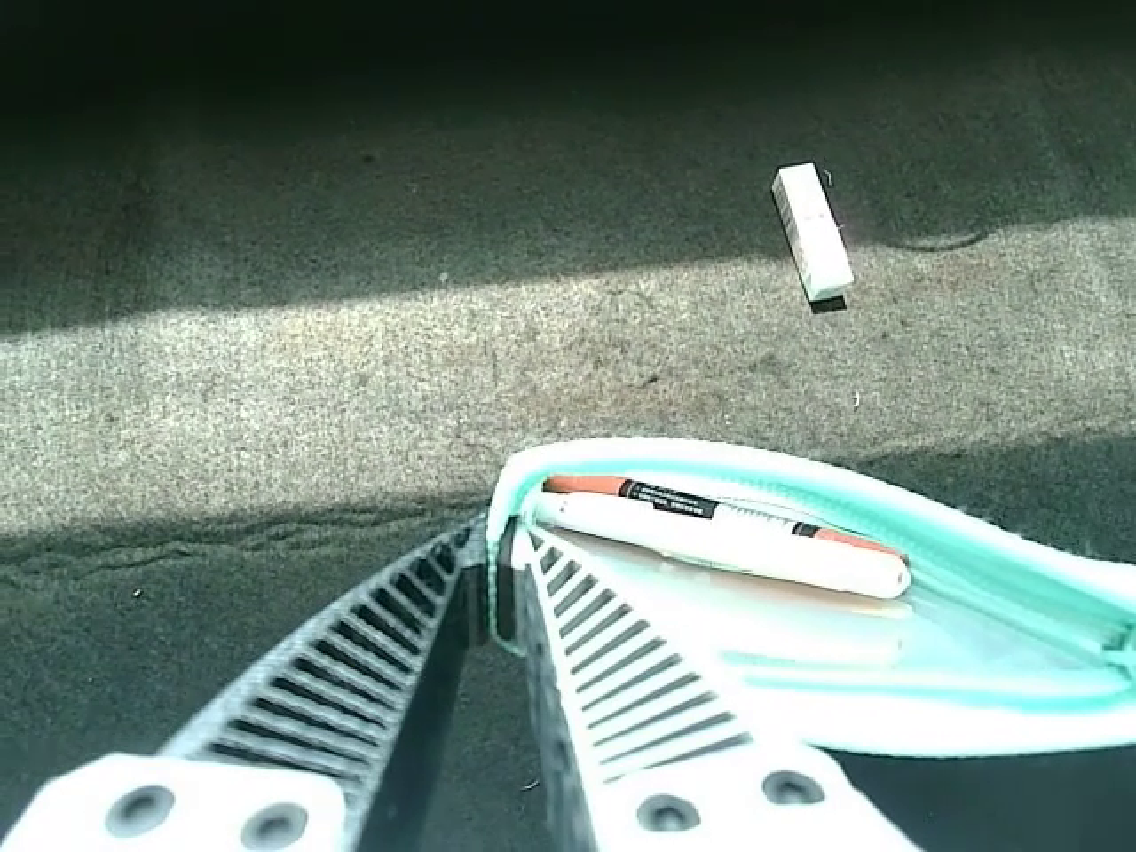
[request] For my lab report, what is the width of the white block eraser?
[reply] About 2.0 centimetres
[request] The white block eraser — depth?
[reply] About 32.1 centimetres
[request] How much length does the white block eraser have?
[reply] About 5.5 centimetres
